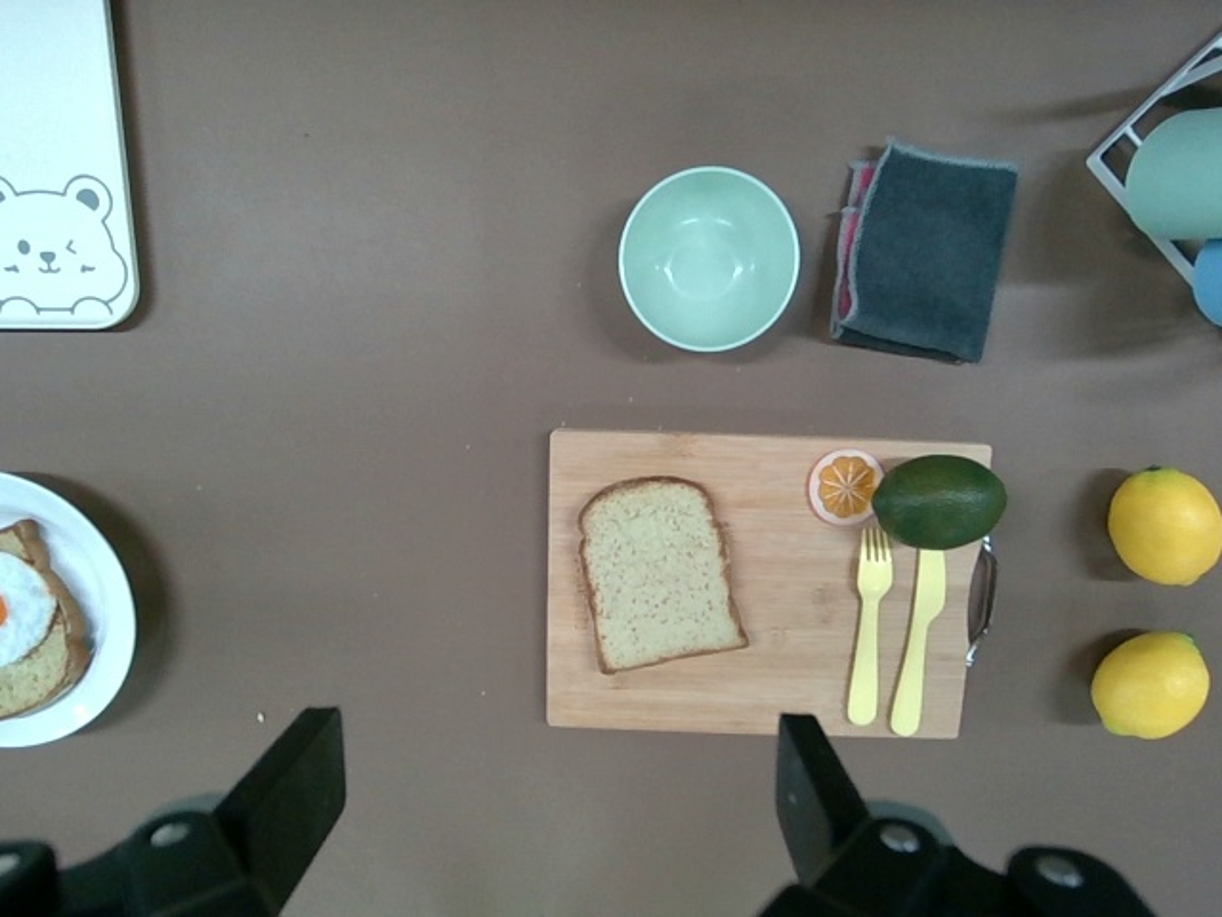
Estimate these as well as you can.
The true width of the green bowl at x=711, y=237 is 120 millimeters.
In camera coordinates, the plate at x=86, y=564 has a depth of 564 millimeters.
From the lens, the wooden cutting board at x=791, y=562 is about 563 millimeters away.
